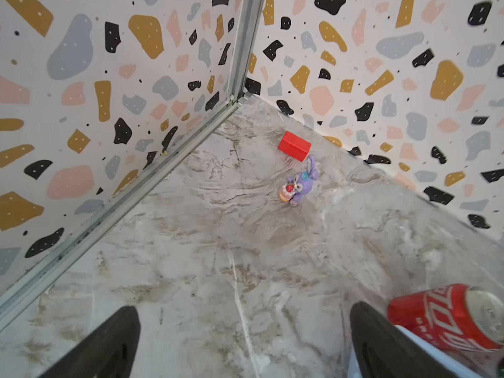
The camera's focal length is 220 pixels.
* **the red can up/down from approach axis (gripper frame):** Down: 0.13 meters.
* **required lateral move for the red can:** Right.
